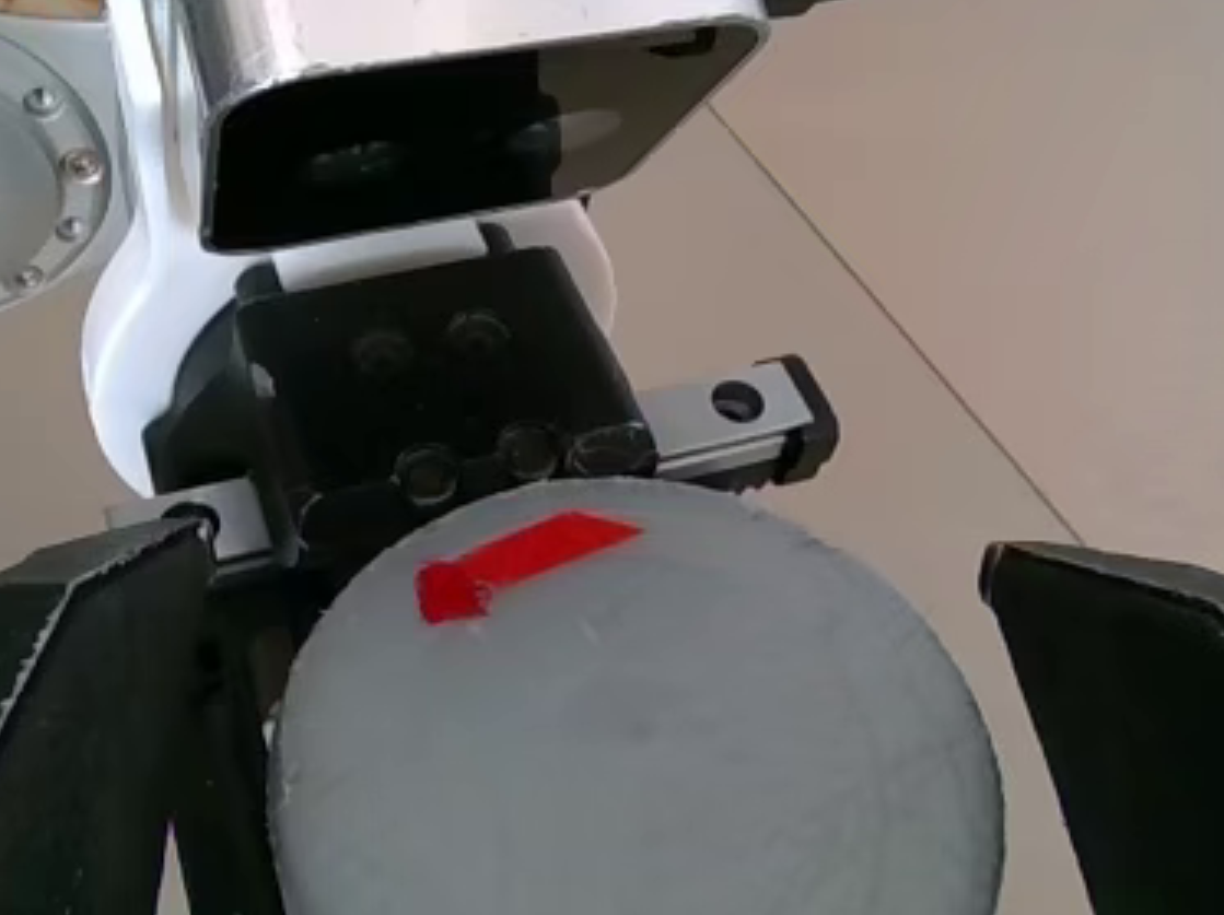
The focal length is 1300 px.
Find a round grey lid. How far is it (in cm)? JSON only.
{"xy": [638, 837], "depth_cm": 8.3}
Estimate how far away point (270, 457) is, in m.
0.126
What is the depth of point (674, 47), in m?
0.092
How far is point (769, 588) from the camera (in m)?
0.099
